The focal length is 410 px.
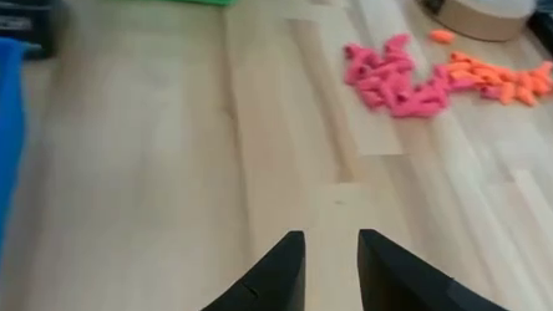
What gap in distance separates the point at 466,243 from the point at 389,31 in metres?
0.25

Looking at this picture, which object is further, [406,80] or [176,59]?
[406,80]

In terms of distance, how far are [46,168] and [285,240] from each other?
22.9 centimetres

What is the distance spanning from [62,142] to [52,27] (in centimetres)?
8.7

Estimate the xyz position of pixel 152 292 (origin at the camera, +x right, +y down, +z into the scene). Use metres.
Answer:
(-0.070, 0.079, 0.231)

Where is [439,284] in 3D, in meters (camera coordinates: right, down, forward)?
(0.030, 0.023, 0.070)

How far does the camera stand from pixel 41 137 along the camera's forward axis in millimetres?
283

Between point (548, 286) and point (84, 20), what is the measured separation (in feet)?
1.41

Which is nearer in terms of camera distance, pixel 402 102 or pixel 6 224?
pixel 6 224

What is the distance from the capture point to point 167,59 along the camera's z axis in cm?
35.2

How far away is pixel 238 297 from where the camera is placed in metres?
0.07

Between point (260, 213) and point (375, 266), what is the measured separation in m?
0.19

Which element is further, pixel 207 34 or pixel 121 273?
pixel 207 34

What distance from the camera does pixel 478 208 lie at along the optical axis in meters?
0.31

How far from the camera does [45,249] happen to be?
23.7cm

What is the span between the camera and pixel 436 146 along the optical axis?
1.127 feet

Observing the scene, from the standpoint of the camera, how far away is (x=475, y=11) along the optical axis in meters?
0.44

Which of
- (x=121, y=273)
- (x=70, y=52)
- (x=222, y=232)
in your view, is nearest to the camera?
(x=121, y=273)

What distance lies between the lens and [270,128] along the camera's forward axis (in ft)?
1.06

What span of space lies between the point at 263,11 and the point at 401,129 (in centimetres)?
18.8

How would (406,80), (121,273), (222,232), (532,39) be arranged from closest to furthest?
(121,273), (222,232), (406,80), (532,39)

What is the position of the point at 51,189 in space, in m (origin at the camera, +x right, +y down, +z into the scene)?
(-0.141, 0.022, 0.261)

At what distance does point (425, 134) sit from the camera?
0.35 m
